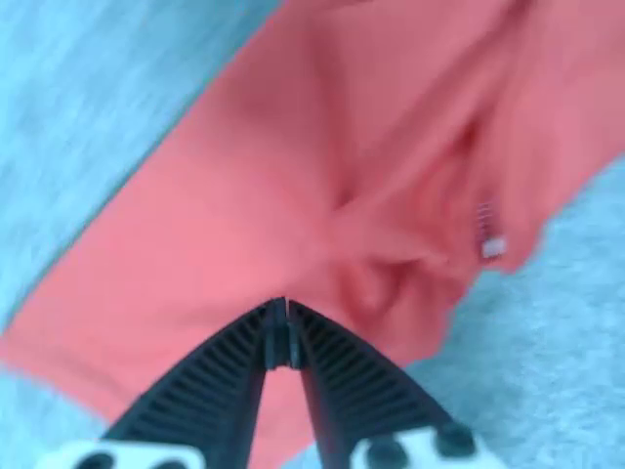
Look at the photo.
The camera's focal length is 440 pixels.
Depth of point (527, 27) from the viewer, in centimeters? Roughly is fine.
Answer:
About 17 cm.
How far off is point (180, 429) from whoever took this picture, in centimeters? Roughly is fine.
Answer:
About 8 cm.
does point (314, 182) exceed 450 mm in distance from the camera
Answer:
No.
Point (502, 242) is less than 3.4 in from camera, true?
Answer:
No.
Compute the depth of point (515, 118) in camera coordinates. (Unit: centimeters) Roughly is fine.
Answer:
About 18 cm.
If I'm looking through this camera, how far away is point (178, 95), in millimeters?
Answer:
About 187 mm.
